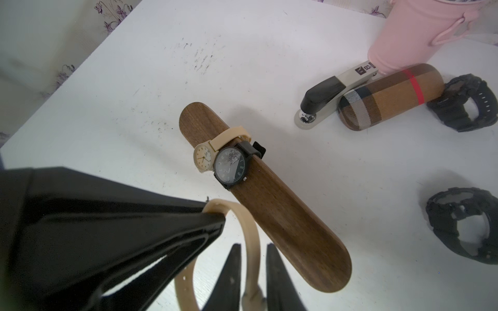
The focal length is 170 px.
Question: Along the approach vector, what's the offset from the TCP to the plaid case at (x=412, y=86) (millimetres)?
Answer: 214 millimetres

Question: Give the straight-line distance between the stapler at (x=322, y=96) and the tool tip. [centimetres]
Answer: 22 centimetres

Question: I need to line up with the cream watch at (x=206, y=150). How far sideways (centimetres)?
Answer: 5 centimetres to the left

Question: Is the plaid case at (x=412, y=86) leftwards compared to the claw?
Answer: no

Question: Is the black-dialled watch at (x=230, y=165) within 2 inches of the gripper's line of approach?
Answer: yes

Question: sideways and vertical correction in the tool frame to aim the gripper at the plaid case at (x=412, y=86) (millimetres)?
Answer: 239 millimetres to the right, 56 millimetres up

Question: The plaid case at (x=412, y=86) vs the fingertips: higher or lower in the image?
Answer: higher

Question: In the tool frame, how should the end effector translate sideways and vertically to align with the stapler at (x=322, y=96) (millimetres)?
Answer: 99 millimetres to the right, 46 millimetres up

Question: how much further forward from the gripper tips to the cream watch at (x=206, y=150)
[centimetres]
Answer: 12 centimetres

